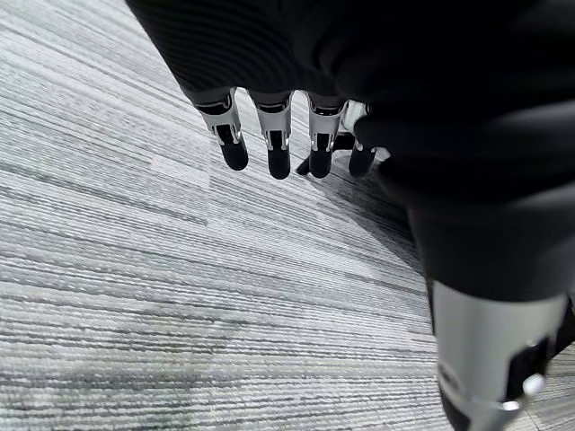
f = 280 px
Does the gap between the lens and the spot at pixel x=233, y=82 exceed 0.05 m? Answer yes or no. yes
